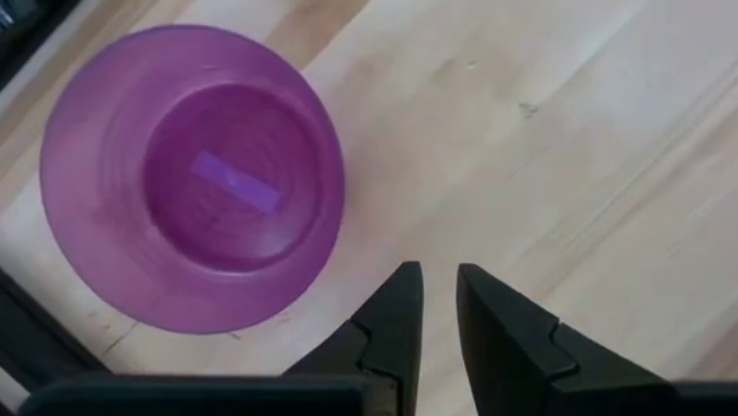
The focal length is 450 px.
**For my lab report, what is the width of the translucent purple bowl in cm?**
around 15.5 centimeters

